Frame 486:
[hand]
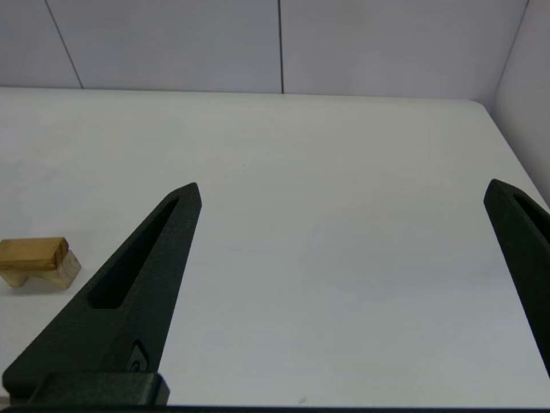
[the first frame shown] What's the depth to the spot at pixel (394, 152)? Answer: 55.1 centimetres
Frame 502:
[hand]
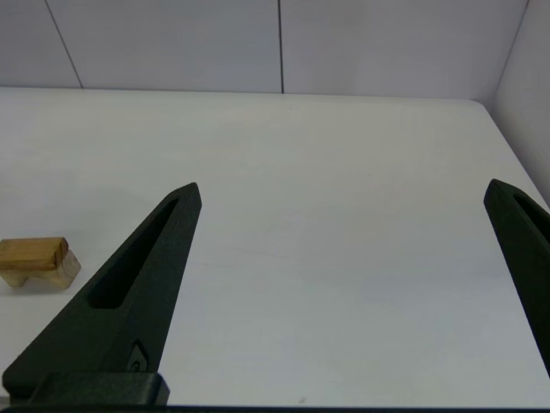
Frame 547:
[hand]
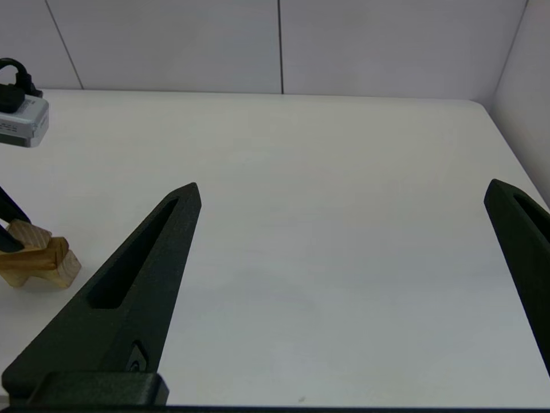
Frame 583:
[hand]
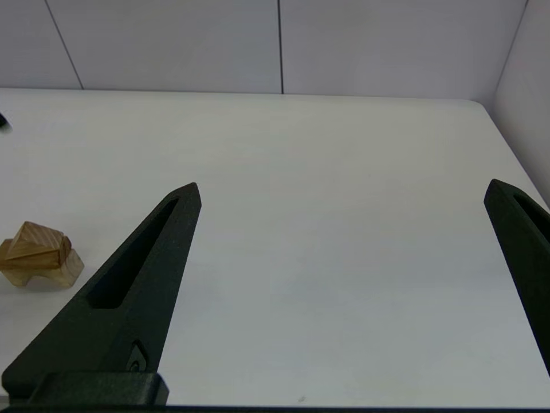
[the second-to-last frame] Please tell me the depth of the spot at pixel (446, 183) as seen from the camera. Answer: 48.5 centimetres
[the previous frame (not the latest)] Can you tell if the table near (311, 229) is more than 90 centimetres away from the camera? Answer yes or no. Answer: no
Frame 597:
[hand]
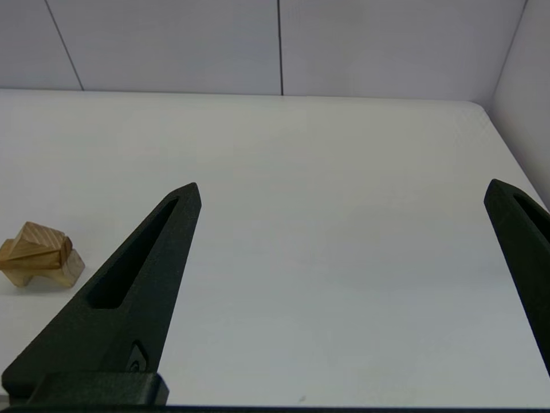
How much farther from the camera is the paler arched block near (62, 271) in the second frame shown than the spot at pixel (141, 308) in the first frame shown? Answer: 29.8 centimetres
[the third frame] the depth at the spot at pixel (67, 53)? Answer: 71.5 centimetres
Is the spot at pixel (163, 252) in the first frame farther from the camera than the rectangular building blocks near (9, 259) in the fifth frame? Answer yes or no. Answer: no
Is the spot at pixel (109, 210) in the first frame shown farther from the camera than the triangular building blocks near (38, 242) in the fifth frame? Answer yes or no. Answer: yes
